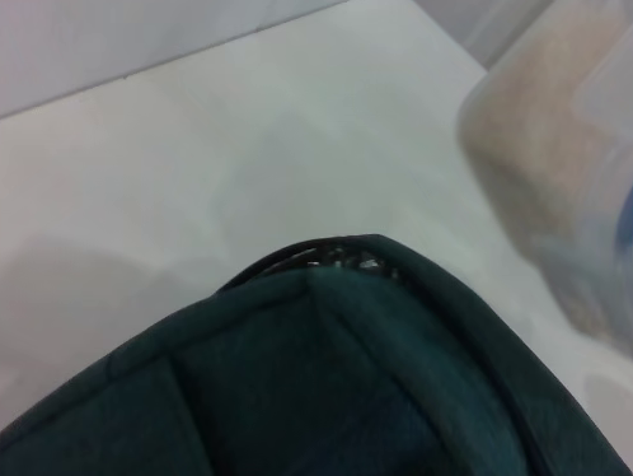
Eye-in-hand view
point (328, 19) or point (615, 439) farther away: point (328, 19)
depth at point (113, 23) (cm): 44.9
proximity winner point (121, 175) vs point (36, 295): point (36, 295)
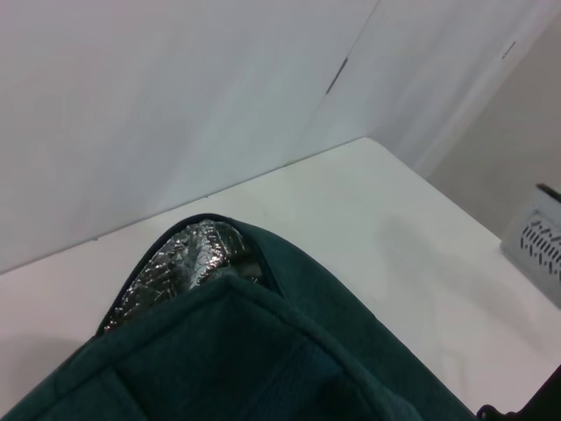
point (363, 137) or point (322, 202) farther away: point (363, 137)
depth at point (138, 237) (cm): 45.7
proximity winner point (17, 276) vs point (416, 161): point (17, 276)
